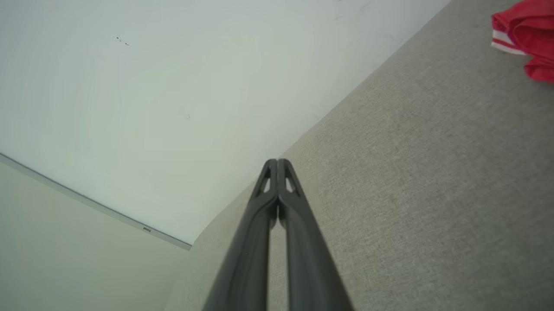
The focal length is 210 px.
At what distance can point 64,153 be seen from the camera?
0.835 metres

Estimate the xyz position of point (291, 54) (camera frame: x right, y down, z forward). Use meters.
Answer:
(0.040, -0.262, 0.558)

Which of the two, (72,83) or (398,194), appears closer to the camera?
(398,194)

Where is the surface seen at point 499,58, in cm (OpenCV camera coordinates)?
(22.2, -9.5, 19.9)

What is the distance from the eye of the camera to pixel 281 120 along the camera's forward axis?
2.182ft

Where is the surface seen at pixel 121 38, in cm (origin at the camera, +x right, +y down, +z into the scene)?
(-43.6, -32.6, 57.9)

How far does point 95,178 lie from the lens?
35.30 inches

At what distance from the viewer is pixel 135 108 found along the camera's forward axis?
2.277 ft

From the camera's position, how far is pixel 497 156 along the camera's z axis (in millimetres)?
158

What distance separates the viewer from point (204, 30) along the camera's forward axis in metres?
0.548

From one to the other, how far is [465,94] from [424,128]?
0.160 ft

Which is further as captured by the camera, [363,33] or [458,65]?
[363,33]

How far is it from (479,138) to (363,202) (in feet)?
0.390

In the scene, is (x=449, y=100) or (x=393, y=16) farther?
(x=393, y=16)

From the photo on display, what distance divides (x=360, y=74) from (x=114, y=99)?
770 millimetres

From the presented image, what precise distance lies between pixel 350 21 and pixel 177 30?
0.445 meters

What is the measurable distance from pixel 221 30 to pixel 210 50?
60 millimetres

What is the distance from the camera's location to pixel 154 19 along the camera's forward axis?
544mm

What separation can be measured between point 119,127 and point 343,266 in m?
0.846

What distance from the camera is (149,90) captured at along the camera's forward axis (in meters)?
0.653

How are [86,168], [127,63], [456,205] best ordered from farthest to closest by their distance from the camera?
[86,168]
[127,63]
[456,205]

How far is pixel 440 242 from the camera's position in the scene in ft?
0.525

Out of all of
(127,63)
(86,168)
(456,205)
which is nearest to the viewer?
(456,205)
